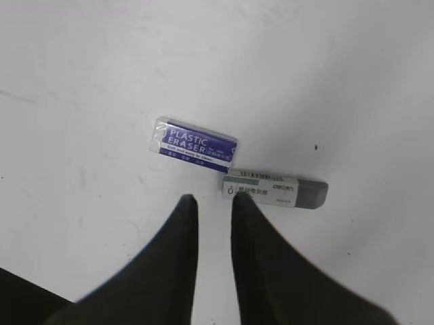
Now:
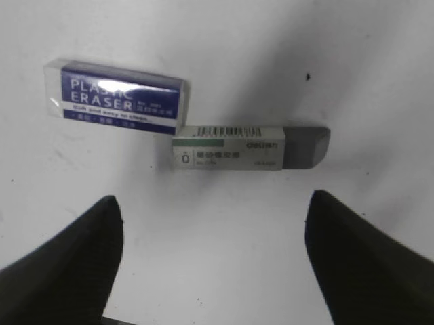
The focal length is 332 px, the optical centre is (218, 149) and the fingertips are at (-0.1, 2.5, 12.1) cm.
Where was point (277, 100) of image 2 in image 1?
[295, 160]
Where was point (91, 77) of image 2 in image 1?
[184, 129]
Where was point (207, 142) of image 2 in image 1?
[247, 181]
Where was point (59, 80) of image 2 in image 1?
[164, 129]
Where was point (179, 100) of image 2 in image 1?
[235, 150]
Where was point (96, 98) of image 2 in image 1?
[183, 143]
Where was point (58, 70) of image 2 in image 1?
[165, 123]
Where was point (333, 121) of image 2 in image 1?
[330, 180]
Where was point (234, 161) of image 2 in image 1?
[263, 196]
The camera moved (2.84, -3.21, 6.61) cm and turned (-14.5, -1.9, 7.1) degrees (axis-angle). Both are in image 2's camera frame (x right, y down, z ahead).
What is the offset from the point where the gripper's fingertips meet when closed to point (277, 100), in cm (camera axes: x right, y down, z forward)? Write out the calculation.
In image 1: (295, 160)
Lens distortion: small
Without the rotation = (295, 160) rotated by (14.5, 1.9, -7.1) degrees = (305, 64)
Disparity in y = 64 − 100 = -36 px
Pixels from centre = 64 − 149 = -85 px
Depth = (focal length × move down − pixels from centre × move ahead) ÷ disparity = (332 × (-3.21) − (-85) × 6.61) ÷ (-36) = (-1065.72 − (-561.85)) ÷ (-36) = -503.87 ÷ (-36) = 14.0 cm
Right of the camera = (x − centre x) × depth ÷ focal length = (277 − 218) × 14.0 ÷ 332 = 2.5 cm
Down from the camera = (y − centre y) × depth ÷ focal length = (100 − 149) × 14.0 ÷ 332 = -2.1 cm
Offset = (right, down, depth) − fingertips = (2.5, -2.1, 14.0) − (-0.1, 2.5, 12.1) = (2.6, -4.6, 1.9) cm
If I closed now, would that point be between the fingertips? no
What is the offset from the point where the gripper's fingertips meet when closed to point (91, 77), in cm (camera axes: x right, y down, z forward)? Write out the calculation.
In image 1: (184, 129)
Lens distortion: small
Without the rotation = (184, 129) rotated by (14.5, 1.9, -7.1) degrees = (186, 46)
Disparity in x = 186 − 91 = 95 px
Pixels from centre = 186 − 218 = -32 px
Depth = (focal length × move right − pixels from centre × move ahead) ÷ disparity = (332 × 2.84 − (-32) × 6.61) ÷ 95 = (942.88 − (-211.52)) ÷ 95 = 1154.4 ÷ 95 = 12.2 cm
Right of the camera = (x − centre x) × depth ÷ focal length = (91 − 218) × 12.2 ÷ 332 = -4.7 cm
Down from the camera = (y − centre y) × depth ÷ focal length = (77 − 149) × 12.2 ÷ 332 = -2.6 cm
Offset = (right, down, depth) − fingertips = (-4.7, -2.6, 12.2) − (-0.1, 2.5, 12.1) = (-4.6, -5.1, 0.1) cm
If I closed now, would that point be between the fingertips? no
